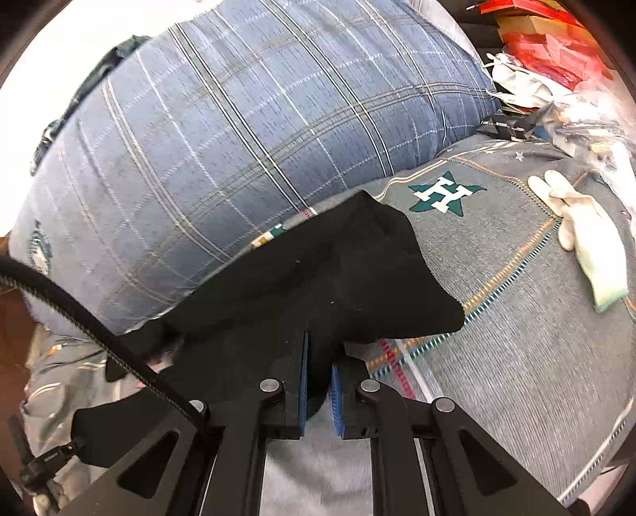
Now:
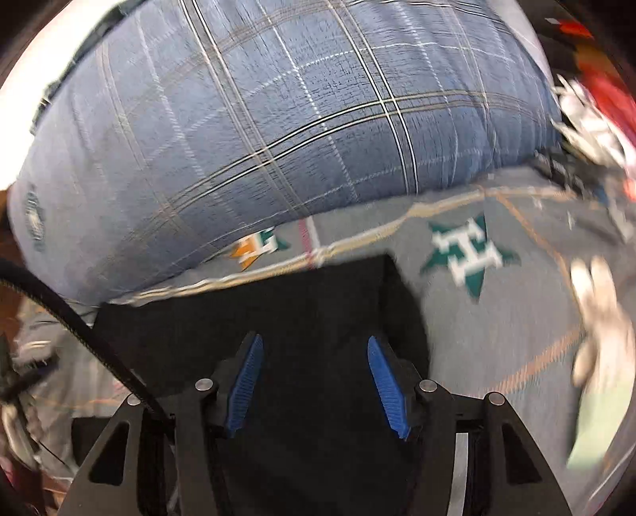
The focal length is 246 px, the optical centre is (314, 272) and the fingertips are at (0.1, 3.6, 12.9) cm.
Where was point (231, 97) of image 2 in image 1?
[234, 118]
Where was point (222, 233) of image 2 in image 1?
[235, 238]
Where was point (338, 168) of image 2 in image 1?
[328, 164]
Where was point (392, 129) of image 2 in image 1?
[363, 125]
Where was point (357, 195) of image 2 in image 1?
[346, 185]
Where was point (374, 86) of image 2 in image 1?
[343, 95]
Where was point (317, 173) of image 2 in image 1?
[312, 170]
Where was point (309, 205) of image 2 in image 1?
[308, 199]
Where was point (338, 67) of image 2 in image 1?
[314, 85]
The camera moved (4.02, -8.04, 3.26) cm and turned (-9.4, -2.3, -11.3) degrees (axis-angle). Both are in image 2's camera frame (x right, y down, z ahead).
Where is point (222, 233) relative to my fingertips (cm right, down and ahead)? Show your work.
Match in image 1: (235, 238)
Lens distortion: small
With the camera's turn undone = (235, 238) rotated by (9.4, 2.3, 11.3) degrees = (255, 182)
Shift in y = 182 - 233 = -51 px
Pixels from centre = 182 - 272 = -90 px
Depth = (focal length * move down - pixels from centre * move ahead) / shift = (246 * (-8.04) - (-90) * 3.26) / (-51) = (-1977.84 - (-293.4)) / (-51) = -1684.44 / (-51) = 33.0 cm
Right of the camera ≈ -13.3 cm
Down from the camera ≈ -5.6 cm
From the fingertips = (right, down, depth) - fingertips = (-13.3, -5.6, 33.0) - (0.1, 3.6, 12.9) = (-13.4, -9.2, 20.1) cm
Is that point where the fingertips would close? no
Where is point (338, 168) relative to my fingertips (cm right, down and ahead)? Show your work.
Match in image 1: (328, 164)
Lens distortion: too large to triangulate
Depth by eye ≈ 27.3 cm
Right of the camera ≈ 2.8 cm
Down from the camera ≈ -12.4 cm
From the fingertips = (right, down, depth) - fingertips = (2.8, -12.4, 27.3) - (0.1, 3.6, 12.9) = (2.7, -16.0, 14.4) cm
Is that point where the fingertips would close? no
